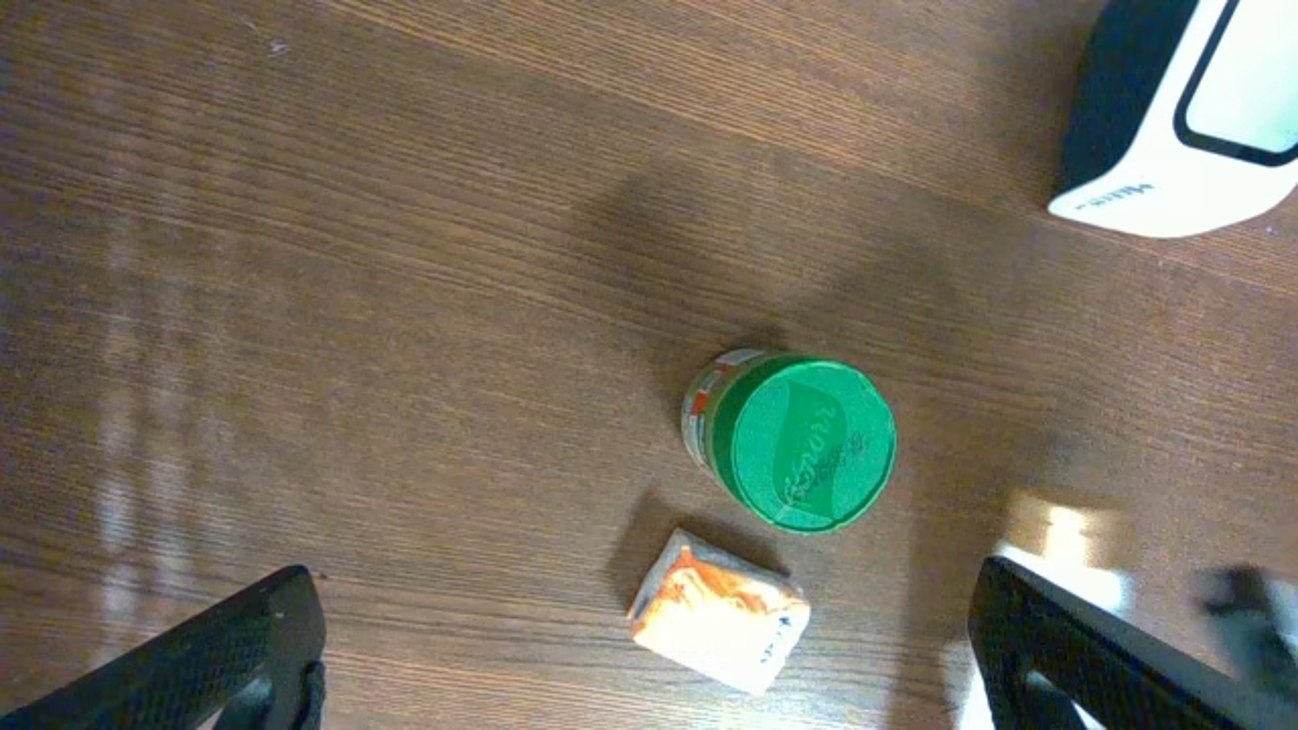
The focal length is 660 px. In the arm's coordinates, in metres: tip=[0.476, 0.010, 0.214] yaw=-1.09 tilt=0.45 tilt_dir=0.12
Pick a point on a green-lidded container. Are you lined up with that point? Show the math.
Green-lidded container: pixel (785, 416)
Going straight down, the gripper lands at: (568, 420)
Gap right in the picture ≈ 0.074 m
Gap up in the picture ≈ 0.011 m
Picture right, in the arm's axes = (cos(yaw), sin(yaw)) = (cos(-1.09), sin(-1.09)) = (0.462, -0.887)
Picture up, in the arm's axes = (-sin(yaw), cos(yaw)) = (0.887, 0.462)
Move = gap right × picture right + gap up × picture up = 0.074 × (0.462, -0.887) + 0.011 × (0.887, 0.462) = (0.044, -0.061) m
Target = tip + move = (0.476, 0.010) + (0.044, -0.061) = (0.520, -0.051) m
Length of the move = √(0.044² + (-0.061)²) = 0.075 m
Lined up (within 0.02 m)? 0.075 ≥ 0.02, so no
